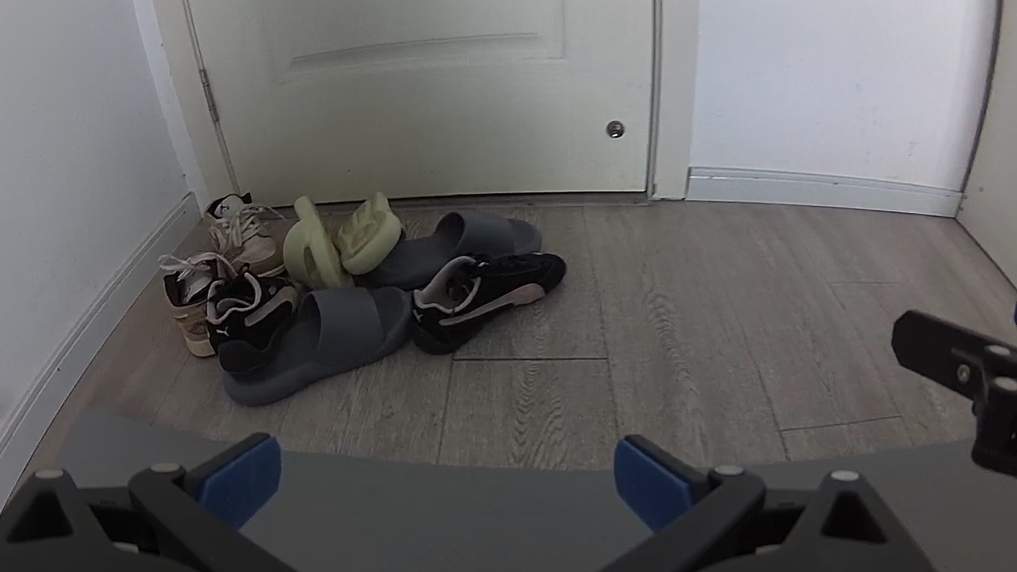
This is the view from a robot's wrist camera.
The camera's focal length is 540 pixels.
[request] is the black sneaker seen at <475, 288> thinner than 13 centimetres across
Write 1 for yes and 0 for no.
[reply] 1
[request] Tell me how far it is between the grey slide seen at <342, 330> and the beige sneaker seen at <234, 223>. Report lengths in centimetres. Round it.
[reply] ~35 centimetres
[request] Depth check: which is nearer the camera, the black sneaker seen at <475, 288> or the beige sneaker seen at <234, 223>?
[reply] It's the black sneaker.
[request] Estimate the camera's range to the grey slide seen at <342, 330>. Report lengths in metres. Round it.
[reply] I'd say 0.65 metres.
